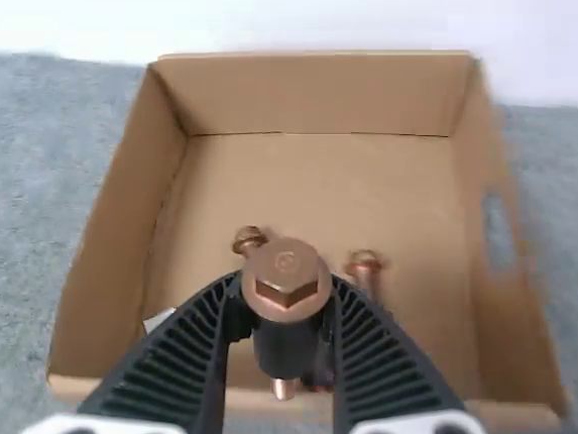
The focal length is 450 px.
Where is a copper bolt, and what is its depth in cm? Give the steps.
Location: (364, 265)
Edge pixels: (346, 273), (378, 276)
Apparent span = sqrt((378 - 346)^2 + (276 - 273)^2) = 32 px
Actual span: about 1.8 cm
Depth = focal length * actual span / apparent span = 450 * 1.8 / 32 = 25.3 cm
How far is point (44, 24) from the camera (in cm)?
35.8
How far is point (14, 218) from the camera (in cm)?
29.8
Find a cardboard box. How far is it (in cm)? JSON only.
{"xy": [344, 152], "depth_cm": 31.5}
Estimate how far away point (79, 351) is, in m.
0.197
